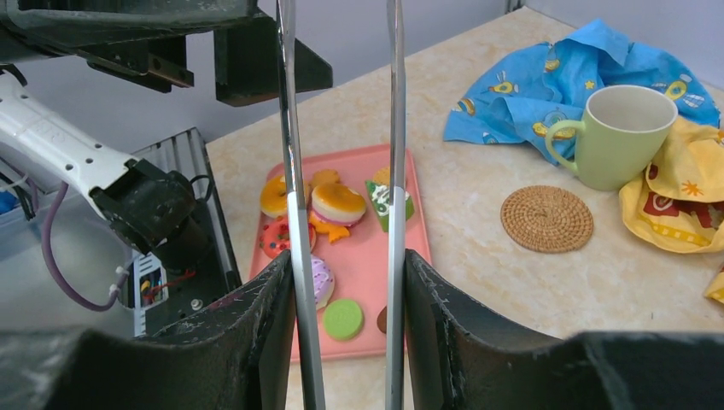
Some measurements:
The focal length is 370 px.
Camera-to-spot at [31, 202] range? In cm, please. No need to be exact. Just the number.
63
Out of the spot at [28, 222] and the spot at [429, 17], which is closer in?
spot at [28, 222]
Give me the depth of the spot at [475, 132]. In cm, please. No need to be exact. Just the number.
54
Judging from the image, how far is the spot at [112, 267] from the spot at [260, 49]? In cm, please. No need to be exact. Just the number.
45
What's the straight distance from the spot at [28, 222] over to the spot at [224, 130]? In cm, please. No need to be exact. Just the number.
36
